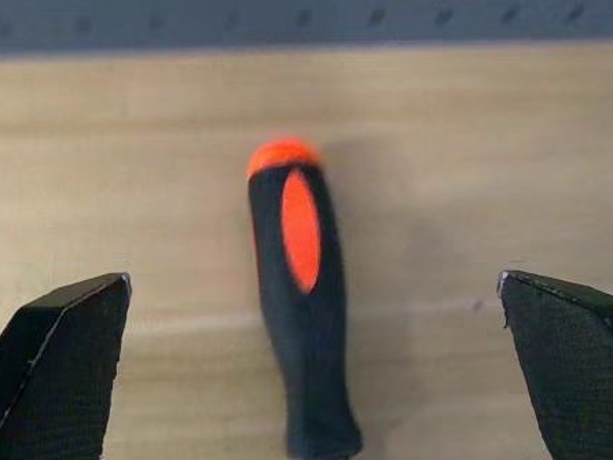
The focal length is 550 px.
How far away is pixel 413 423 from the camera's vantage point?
0.144 metres

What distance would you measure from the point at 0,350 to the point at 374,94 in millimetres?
158

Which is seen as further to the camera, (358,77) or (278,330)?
(358,77)

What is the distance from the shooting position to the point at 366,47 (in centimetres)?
21.0

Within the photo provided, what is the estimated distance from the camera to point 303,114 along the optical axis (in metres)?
0.187

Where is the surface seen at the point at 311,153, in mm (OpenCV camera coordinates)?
(1, -23, 164)

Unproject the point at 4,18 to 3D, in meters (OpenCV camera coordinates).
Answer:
(-0.106, -0.075, 0.182)

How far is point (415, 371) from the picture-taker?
0.496 ft

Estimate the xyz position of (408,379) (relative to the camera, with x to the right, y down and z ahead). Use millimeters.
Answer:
(28, 42, 150)

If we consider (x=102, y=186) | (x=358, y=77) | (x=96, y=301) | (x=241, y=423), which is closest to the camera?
(x=96, y=301)

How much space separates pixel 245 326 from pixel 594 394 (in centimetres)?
9.4

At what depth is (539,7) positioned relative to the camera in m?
0.207

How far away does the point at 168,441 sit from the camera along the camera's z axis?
13.5cm

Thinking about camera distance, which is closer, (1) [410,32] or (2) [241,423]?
(2) [241,423]

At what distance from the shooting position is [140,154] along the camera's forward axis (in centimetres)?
17.3

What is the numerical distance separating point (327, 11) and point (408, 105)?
0.045 metres

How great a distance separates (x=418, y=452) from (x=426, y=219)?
71 millimetres

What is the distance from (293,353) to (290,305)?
0.50 inches

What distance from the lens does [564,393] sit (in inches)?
3.33

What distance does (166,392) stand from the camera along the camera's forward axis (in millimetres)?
140

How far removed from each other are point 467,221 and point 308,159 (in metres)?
0.056

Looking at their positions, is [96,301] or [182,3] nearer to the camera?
[96,301]

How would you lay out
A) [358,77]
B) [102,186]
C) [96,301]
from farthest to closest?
[358,77] > [102,186] > [96,301]
